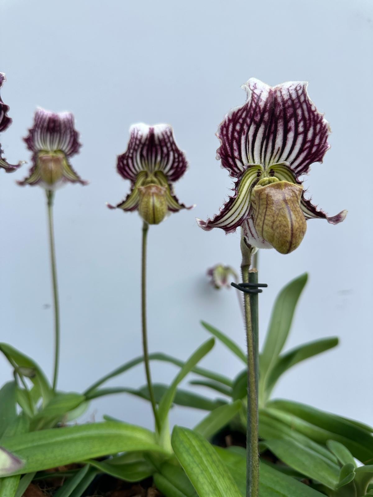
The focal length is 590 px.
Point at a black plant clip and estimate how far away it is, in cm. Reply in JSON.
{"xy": [250, 287], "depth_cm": 26.6}
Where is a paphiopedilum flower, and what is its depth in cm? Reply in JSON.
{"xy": [270, 164], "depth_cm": 27.2}
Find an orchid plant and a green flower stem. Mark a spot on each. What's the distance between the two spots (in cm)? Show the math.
Orchid plant: pixel (52, 176), depth ≈ 38.5 cm
Green flower stem: pixel (144, 322), depth ≈ 34.2 cm
Gap in the image plane ≈ 11.0 cm
Depth gap = 38.5 - 34.2 = 4.3 cm
Total distance = √(gap in the image plane² + depth gap²) = √(11.0² + 4.3²) = 11.8 cm
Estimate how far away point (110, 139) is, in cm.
49.3
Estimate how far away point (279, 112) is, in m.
0.263
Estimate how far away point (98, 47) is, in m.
0.475
